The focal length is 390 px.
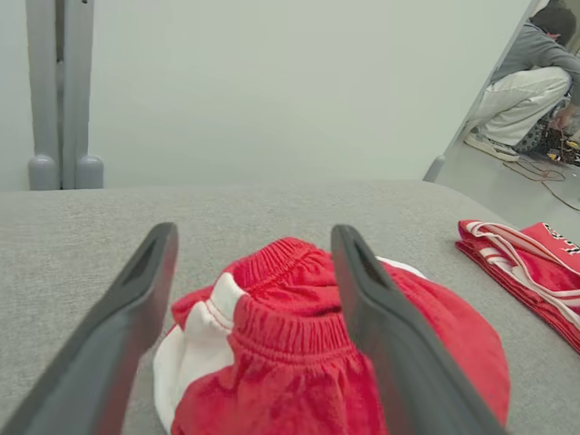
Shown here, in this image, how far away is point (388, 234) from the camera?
1.330 ft

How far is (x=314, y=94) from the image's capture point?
29.80 inches

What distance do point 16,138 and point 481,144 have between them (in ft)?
7.607

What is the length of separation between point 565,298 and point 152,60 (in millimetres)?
572

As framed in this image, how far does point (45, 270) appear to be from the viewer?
224mm

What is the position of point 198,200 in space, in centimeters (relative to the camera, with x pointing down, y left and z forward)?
(-1.6, 8.6, 35.4)

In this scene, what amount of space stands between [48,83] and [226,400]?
0.538 meters

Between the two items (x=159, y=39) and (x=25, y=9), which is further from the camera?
(x=159, y=39)

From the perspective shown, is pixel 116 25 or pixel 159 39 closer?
pixel 116 25

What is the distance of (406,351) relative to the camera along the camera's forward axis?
72mm

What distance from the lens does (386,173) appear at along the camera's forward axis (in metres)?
1.057

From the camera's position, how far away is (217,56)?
0.598 meters

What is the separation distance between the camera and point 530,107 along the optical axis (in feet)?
7.272

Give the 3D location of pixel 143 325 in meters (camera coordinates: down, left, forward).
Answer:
(0.022, 0.030, 0.075)

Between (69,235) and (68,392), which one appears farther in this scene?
(69,235)

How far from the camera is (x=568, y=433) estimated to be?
27.0 cm

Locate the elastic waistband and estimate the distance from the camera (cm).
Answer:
(285,330), 14.0 cm

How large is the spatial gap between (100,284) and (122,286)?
0.173 m
